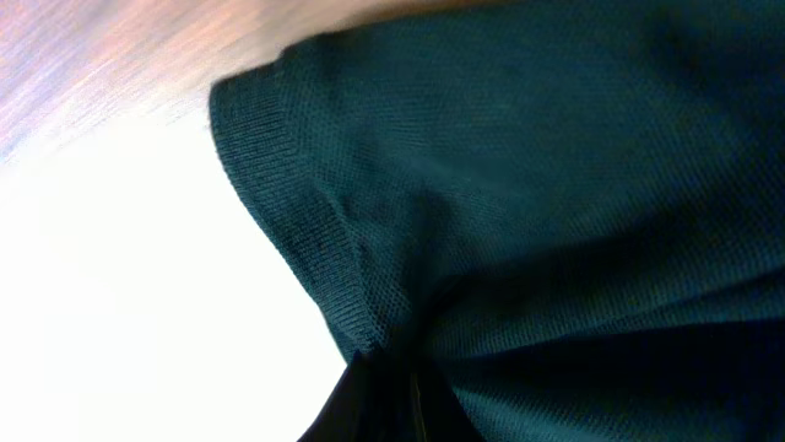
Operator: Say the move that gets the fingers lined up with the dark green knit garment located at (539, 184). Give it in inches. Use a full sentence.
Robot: Along its own axes, the gripper should go toward the dark green knit garment located at (539, 184) by 1.4 inches to the right and 1.6 inches up.
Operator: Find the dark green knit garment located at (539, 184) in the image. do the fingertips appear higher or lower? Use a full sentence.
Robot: In the image, the fingertips appear lower than the dark green knit garment located at (539, 184).
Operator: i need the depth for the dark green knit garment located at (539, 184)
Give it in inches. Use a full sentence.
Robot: The distance between the lens and the dark green knit garment located at (539, 184) is 3.7 inches.
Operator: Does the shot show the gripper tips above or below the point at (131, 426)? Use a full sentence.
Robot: The gripper tips appear above the point at (131, 426) in the shot.
